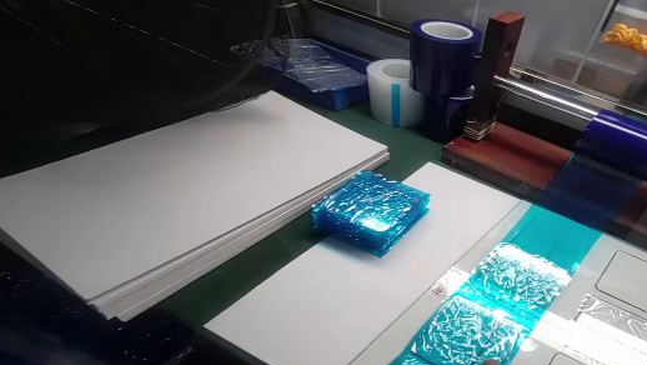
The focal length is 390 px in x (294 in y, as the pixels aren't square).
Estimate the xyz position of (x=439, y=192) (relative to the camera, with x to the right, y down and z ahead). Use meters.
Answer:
(0.196, 0.021, 0.675)

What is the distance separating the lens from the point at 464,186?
683 mm

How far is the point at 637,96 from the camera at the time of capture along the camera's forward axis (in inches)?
21.35

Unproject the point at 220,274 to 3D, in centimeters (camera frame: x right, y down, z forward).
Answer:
(-14.0, 18.1, 65.8)

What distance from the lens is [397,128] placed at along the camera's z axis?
848 millimetres

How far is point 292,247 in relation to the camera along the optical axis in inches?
25.90

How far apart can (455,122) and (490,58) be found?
0.711ft

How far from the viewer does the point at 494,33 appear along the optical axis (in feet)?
1.72

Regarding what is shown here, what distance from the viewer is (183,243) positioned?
0.90 m

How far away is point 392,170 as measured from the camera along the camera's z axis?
2.469ft

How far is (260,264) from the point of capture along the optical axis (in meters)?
0.65

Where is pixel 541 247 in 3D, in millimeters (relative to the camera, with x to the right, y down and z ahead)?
(342, 140, 556)

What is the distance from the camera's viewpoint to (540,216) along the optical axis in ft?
1.93
